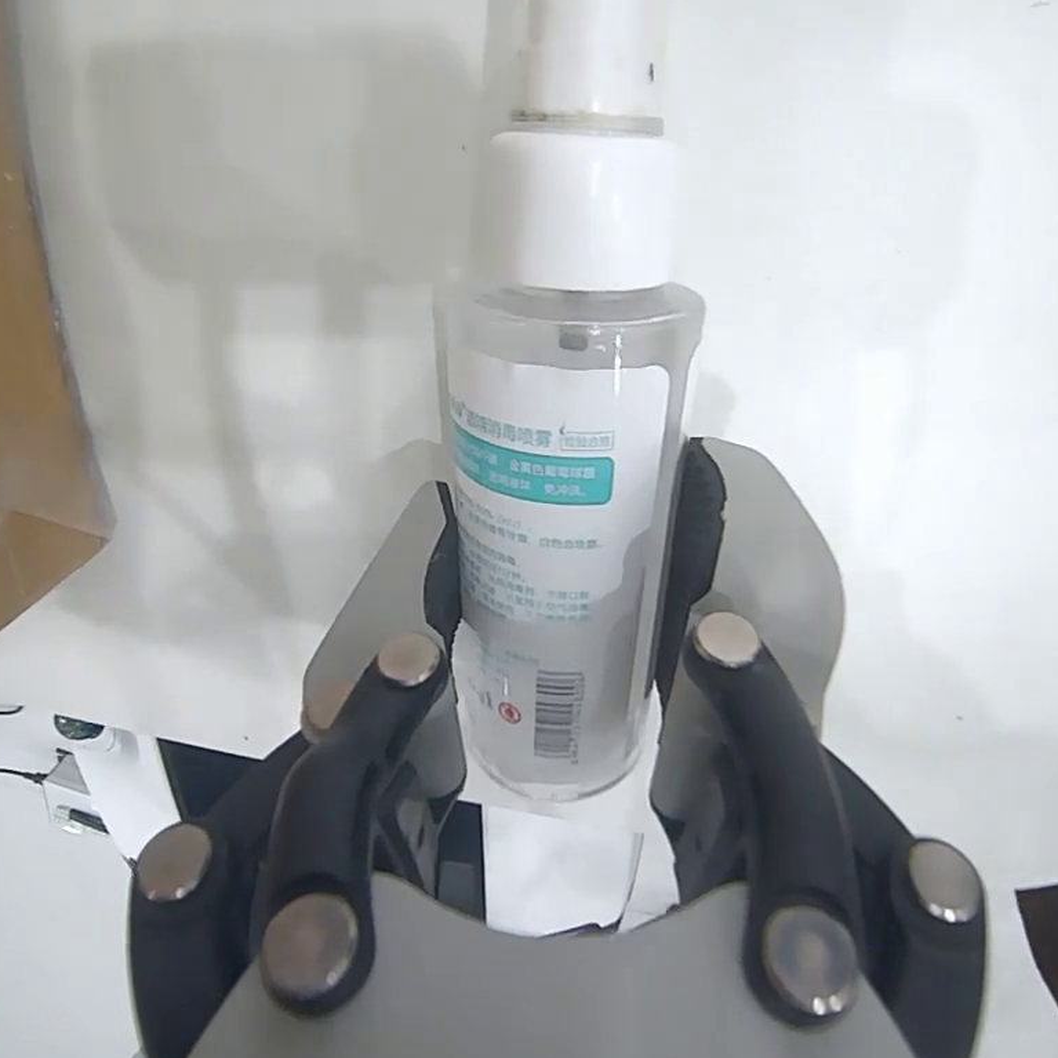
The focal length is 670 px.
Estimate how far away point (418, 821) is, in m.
0.077
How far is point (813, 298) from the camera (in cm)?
11.7
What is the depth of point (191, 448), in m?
0.146
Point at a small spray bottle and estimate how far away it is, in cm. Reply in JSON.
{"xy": [566, 334], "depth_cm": 8.3}
